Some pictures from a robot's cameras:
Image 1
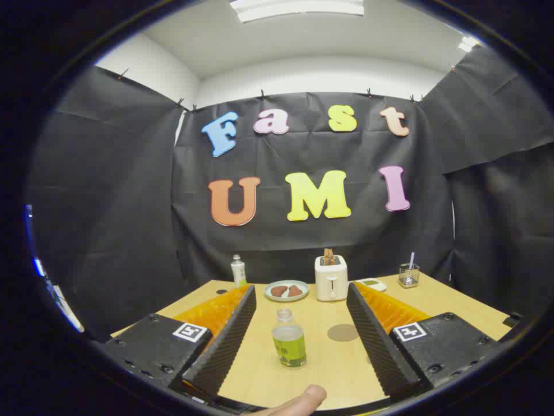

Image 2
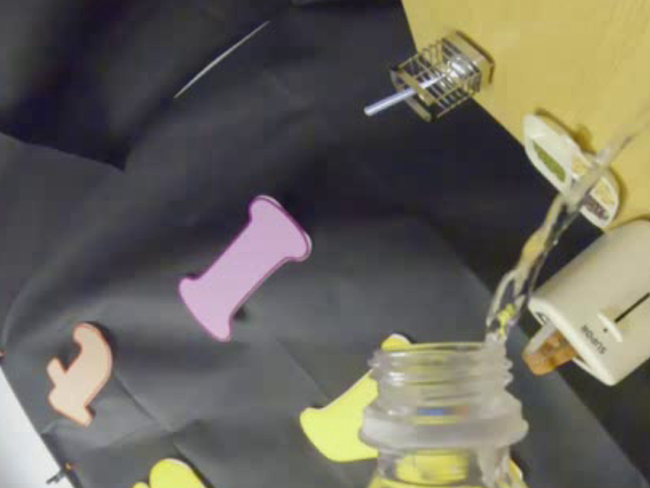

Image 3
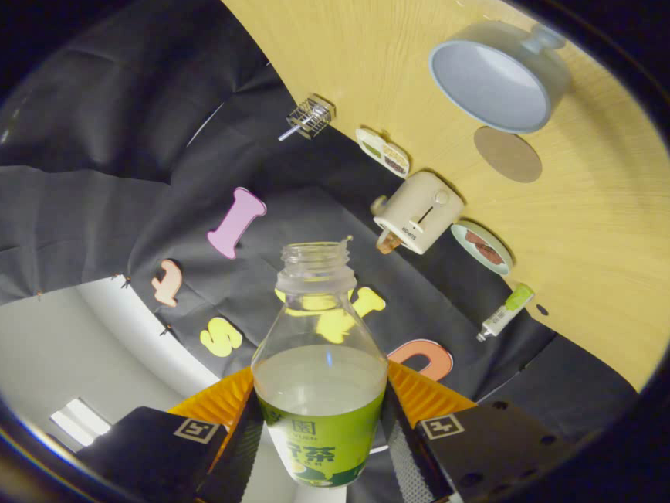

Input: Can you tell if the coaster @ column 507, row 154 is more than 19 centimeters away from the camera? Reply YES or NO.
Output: YES
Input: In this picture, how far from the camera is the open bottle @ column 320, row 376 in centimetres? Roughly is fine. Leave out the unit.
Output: 8
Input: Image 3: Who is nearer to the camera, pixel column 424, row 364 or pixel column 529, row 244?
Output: pixel column 529, row 244
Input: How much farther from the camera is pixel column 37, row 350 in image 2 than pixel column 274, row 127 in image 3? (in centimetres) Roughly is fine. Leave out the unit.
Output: 50
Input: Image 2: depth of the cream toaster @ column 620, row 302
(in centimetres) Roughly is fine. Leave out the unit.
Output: 44
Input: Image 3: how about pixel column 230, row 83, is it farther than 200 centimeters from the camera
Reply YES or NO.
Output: NO
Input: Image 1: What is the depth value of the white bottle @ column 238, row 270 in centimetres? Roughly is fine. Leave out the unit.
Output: 74
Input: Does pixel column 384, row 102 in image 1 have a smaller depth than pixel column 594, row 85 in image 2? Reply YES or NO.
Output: NO
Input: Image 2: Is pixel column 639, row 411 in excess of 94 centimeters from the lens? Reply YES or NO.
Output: NO
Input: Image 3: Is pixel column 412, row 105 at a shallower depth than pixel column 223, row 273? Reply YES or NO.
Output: YES
